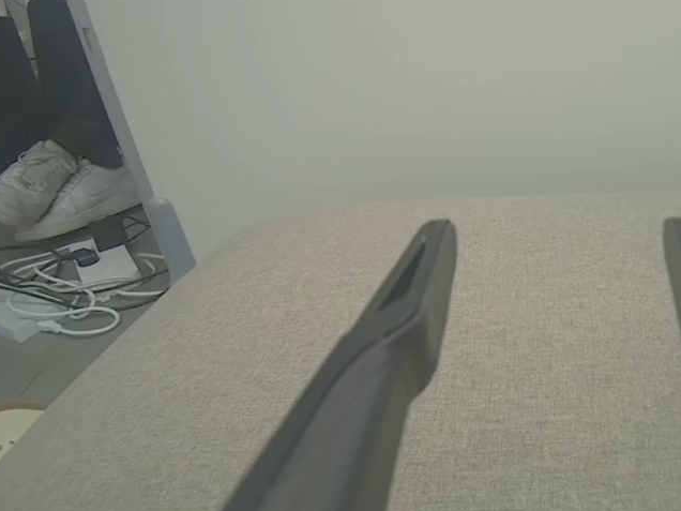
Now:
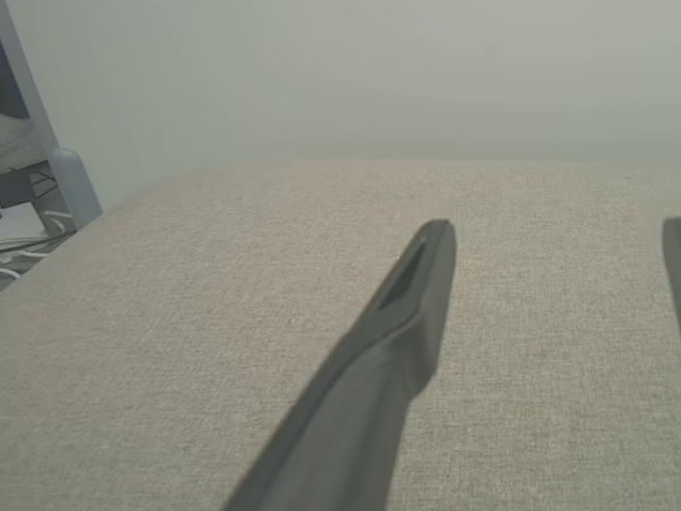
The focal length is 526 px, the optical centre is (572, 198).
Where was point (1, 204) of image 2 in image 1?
[98, 247]
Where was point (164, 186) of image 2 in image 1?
[258, 232]
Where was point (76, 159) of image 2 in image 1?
[168, 206]
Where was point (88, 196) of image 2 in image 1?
[179, 241]
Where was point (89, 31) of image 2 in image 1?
[181, 92]
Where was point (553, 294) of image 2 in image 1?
[613, 322]
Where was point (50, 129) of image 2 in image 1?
[146, 179]
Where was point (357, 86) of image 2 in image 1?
[417, 129]
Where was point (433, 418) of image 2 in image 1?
[513, 437]
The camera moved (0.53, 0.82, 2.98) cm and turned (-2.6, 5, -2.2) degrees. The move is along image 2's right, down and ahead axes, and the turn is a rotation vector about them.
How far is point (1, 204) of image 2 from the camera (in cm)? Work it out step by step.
In image 1: (98, 247)
Lens distortion: too large to triangulate
Depth ~ 101.2 cm
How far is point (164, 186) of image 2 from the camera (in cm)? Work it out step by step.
In image 1: (258, 232)
Lens distortion: too large to triangulate
Depth ~ 43.5 cm
